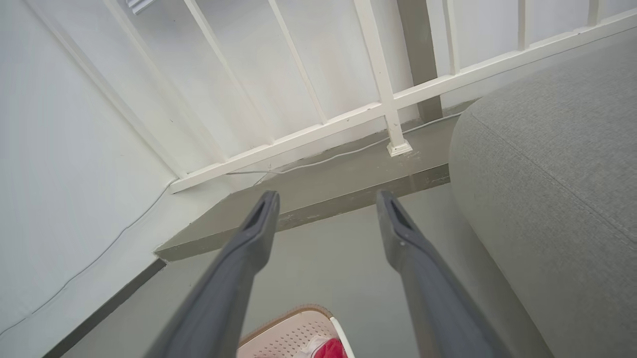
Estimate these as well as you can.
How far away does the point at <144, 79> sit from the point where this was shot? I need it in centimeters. Somewhere near 80.8 cm.
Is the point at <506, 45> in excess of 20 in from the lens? yes
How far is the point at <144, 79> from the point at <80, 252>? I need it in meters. They're about 0.636 m apart.
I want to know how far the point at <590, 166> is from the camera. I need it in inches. Roughly 9.0 in from the viewpoint.
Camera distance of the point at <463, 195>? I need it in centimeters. 45.6 cm or so.
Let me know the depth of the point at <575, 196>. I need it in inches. About 9.0 in from the camera.
